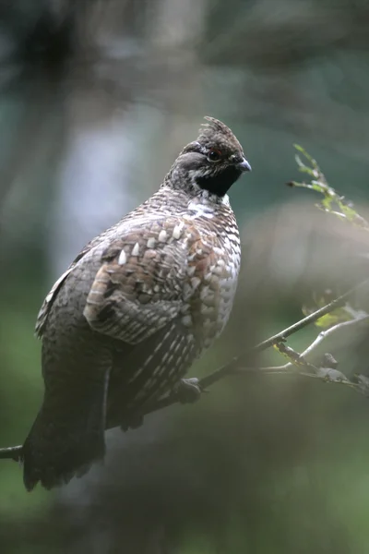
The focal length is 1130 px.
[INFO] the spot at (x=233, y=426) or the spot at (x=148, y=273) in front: spot at (x=233, y=426)
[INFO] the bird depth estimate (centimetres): 84
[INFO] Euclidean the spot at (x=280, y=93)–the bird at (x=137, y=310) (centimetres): 43
